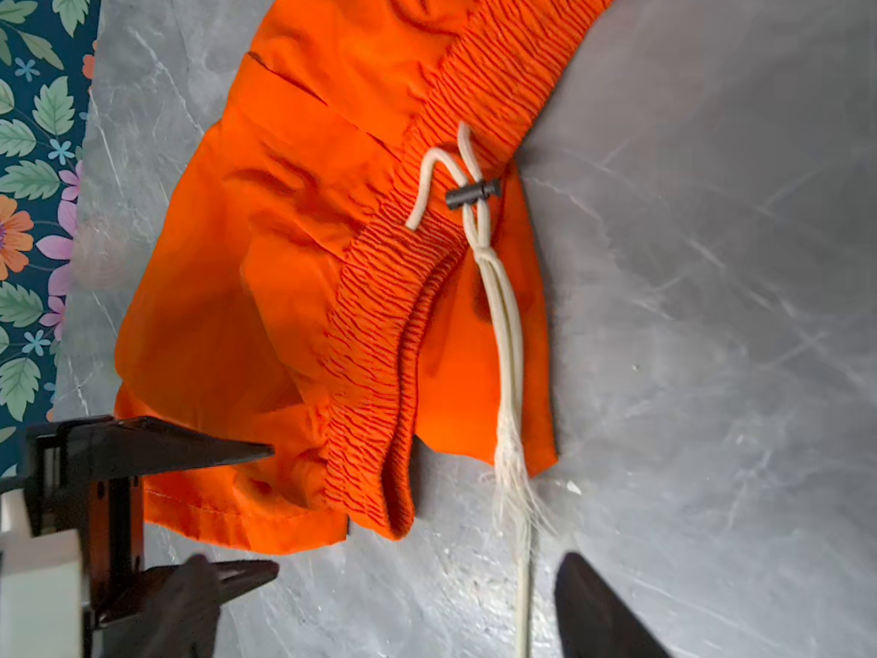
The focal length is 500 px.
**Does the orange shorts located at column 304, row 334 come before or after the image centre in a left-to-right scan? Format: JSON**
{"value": "before"}

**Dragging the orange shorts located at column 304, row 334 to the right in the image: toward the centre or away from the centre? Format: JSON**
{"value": "toward the centre"}

